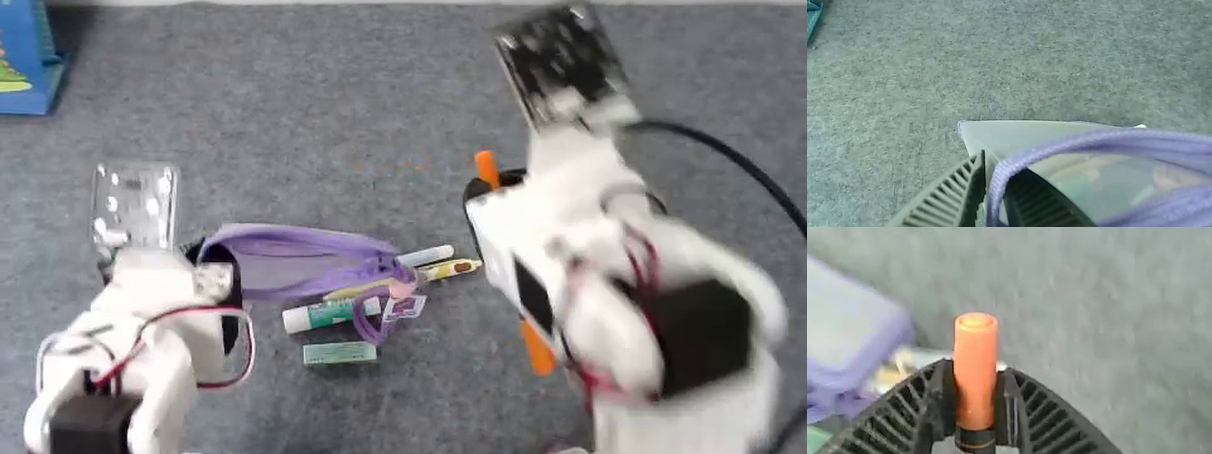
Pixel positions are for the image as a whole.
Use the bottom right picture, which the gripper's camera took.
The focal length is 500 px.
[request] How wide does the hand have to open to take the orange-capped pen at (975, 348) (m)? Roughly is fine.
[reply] 0.01
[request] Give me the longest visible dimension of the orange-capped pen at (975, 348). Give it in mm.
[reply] 30
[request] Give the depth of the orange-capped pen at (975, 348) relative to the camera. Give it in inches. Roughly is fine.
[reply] 5
